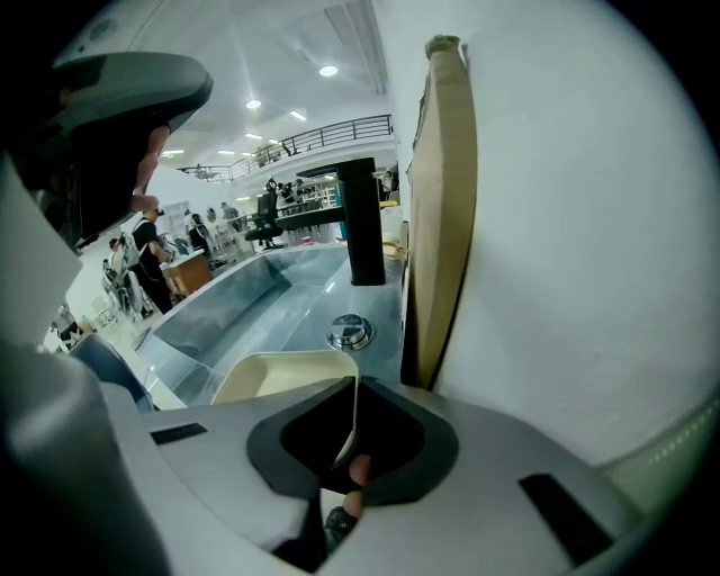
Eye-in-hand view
hey which is further back, point (294,375) or point (362,169)
A. point (294,375) B. point (362,169)
B
Give me the depth of the round chrome drain knob near (350,332).
A. 0.171 meters B. 0.041 meters C. 0.083 meters
A
Is the cream tub near (279,378) less than 0.075 meters from the camera?
A. Yes B. No
B
How far off is point (205,327) from whoever took this picture?
A. 0.343 meters B. 0.143 meters C. 0.221 meters
A
